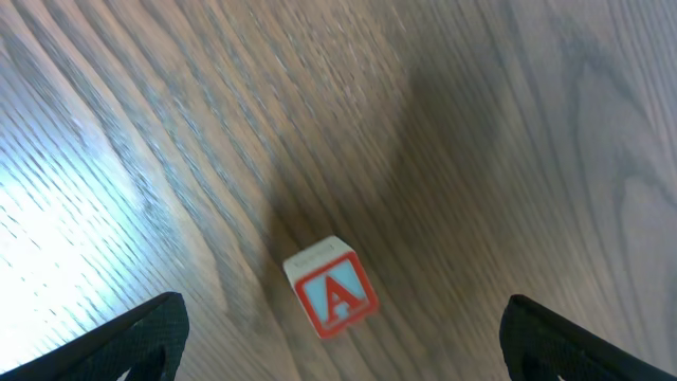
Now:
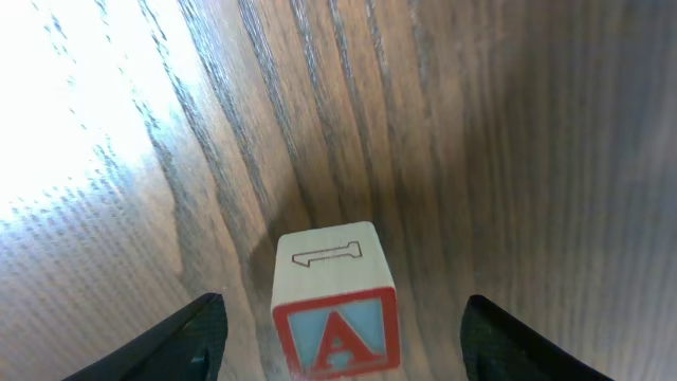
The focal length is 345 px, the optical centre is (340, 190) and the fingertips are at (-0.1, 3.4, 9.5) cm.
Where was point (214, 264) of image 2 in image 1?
[247, 296]
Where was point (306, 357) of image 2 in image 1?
[321, 314]
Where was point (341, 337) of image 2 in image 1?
[336, 292]
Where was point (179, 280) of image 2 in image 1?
[226, 316]
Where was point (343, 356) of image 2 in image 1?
[342, 306]
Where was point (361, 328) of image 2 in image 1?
[346, 283]
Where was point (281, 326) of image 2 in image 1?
[301, 295]
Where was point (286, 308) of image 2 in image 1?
[300, 281]
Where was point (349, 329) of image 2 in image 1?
[339, 286]
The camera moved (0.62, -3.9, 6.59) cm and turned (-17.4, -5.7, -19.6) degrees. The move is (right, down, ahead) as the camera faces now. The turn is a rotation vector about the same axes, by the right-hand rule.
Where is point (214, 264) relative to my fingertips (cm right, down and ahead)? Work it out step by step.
In image 1: (247, 296)
Lens distortion: small
With the camera's turn undone = (247, 296) rotated by (17.4, 5.7, 19.6) degrees = (274, 160)
Shift in y = 160 − 264 = -104 px
Pixels from centre = 160 − 190 = -30 px
Depth = (focal length × move down − pixels from centre × move ahead) ÷ shift = (345 × (-3.9) − (-30) × 6.59) ÷ (-104) = (-1345.5 − (-197.7)) ÷ (-104) = -1147.8 ÷ (-104) = 11.0 cm
Right of the camera = (x − centre x) × depth ÷ focal length = (214 − 340) × 11.0 ÷ 345 = -4.0 cm
Down from the camera = (y − centre y) × depth ÷ focal length = (264 − 190) × 11.0 ÷ 345 = 2.4 cm
From the fingertips = (right, down, depth) − fingertips = (-4.0, 2.4, 11.0) − (-0.1, 3.4, 9.5) = (-3.9, -1.0, 1.5) cm
Would the fingertips close on that exact spot? no
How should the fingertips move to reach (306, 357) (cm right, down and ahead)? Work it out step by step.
In image 1: (321, 314)
Lens distortion: small
With the camera's turn undone = (321, 314) rotated by (17.4, 5.7, 19.6) degrees = (334, 199)
Shift in y = 199 − 357 = -158 px
Pixels from centre = 199 − 190 = 9 px
Depth = (focal length × move down − pixels from centre × move ahead) ÷ shift = (345 × (-3.9) − 9 × 6.59) ÷ (-158) = (-1345.5 − 59.31) ÷ (-158) = -1404.81 ÷ (-158) = 8.9 cm
Right of the camera = (x − centre x) × depth ÷ focal length = (306 − 340) × 8.9 ÷ 345 = -0.9 cm
Down from the camera = (y − centre y) × depth ÷ focal length = (357 − 190) × 8.9 ÷ 345 = 4.3 cm
From the fingertips = (right, down, depth) − fingertips = (-0.9, 4.3, 8.9) − (-0.1, 3.4, 9.5) = (-0.8, 0.9, -0.6) cm
Would the fingertips close on that exact spot? yes
